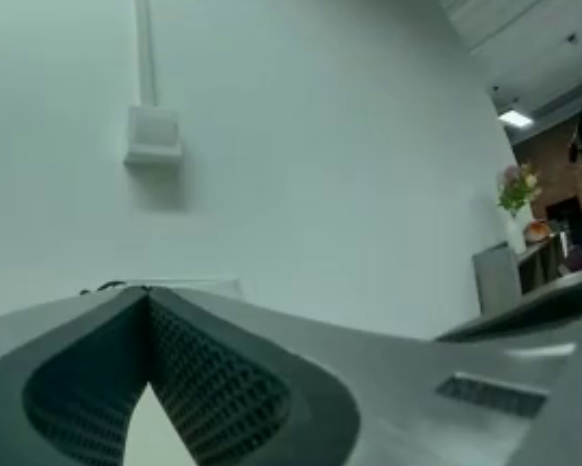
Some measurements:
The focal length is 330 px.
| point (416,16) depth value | 1.438 meters |
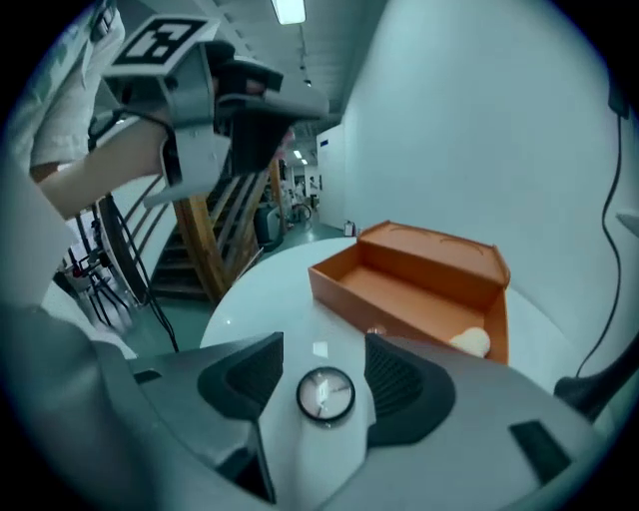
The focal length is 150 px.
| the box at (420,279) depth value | 0.217 meters |
